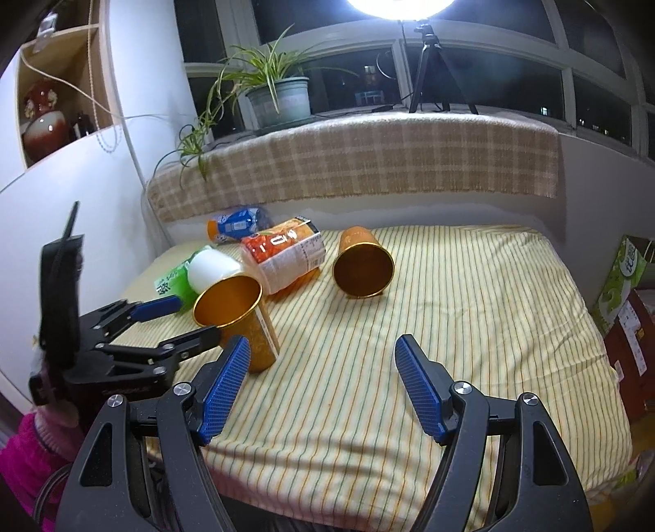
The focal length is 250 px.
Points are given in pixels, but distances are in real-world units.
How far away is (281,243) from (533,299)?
32.5cm

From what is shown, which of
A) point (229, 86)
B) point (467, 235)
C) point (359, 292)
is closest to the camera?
point (359, 292)

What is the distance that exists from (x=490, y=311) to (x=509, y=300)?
3.7 centimetres

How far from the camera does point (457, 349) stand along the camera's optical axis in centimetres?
21.5

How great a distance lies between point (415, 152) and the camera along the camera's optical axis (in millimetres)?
354

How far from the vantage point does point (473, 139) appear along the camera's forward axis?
1.012ft

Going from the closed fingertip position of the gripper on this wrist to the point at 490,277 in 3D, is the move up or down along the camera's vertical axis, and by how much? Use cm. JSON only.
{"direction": "up", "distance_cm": 3.0}

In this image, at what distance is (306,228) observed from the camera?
0.330 metres

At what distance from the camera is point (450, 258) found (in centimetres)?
32.7

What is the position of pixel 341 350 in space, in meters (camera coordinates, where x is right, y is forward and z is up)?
(0.018, 0.250, -0.080)

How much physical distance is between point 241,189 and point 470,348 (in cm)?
48.0

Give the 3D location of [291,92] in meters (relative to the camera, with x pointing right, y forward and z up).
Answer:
(-0.068, 0.433, 0.382)

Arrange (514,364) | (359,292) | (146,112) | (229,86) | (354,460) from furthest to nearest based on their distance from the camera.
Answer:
(229,86), (146,112), (359,292), (514,364), (354,460)

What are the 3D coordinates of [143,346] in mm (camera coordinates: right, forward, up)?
(-276, 302, -114)

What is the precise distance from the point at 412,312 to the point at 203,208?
1.643 ft

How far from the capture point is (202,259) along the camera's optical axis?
0.322 metres

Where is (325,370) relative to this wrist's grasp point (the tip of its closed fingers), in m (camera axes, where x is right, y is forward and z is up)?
(0.001, 0.104, -0.060)

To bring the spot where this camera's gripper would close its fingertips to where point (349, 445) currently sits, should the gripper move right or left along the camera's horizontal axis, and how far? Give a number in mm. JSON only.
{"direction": "right", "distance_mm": 20}

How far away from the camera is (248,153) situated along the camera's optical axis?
427mm

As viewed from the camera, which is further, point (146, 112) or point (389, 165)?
point (146, 112)

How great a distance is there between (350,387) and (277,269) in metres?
0.163

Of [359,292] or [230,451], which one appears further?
[359,292]

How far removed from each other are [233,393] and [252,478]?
0.140m

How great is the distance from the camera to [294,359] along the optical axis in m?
0.251

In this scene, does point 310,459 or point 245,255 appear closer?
point 310,459

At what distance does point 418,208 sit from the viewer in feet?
1.360

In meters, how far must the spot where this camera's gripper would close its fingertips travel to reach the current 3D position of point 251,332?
0.106
